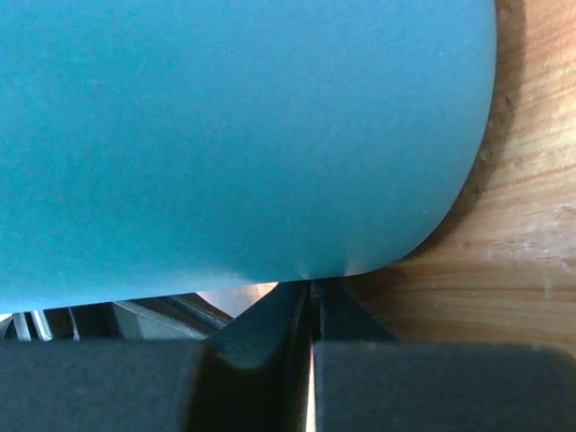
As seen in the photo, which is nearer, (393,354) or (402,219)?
(393,354)

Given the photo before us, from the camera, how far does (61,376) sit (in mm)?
34

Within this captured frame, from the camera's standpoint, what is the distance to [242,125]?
2.79 inches

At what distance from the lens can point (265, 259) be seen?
0.304 ft

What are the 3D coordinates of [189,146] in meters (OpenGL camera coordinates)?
(-0.014, 0.010, -0.071)

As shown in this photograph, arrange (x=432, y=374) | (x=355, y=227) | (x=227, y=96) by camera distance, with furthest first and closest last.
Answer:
(x=355, y=227) > (x=227, y=96) > (x=432, y=374)

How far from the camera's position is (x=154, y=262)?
86 mm

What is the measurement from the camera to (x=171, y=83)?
6.6 centimetres

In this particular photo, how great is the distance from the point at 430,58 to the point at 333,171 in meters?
0.03

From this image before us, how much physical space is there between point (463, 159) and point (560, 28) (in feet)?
0.09

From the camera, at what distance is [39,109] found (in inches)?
2.51

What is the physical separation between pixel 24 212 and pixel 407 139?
0.201 ft

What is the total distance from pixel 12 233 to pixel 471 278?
0.277 ft

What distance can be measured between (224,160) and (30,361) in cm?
4.3

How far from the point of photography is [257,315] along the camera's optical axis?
9.3 cm

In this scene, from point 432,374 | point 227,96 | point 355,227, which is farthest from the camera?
point 355,227

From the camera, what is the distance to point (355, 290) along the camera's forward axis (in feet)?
0.46

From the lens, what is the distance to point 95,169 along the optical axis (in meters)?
0.07

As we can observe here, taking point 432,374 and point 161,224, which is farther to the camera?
point 161,224

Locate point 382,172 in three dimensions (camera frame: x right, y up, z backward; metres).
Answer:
(0.017, 0.008, -0.082)

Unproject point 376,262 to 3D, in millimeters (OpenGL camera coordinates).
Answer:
(21, -11, -108)

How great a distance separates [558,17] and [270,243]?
0.07 metres

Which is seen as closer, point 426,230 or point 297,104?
point 297,104
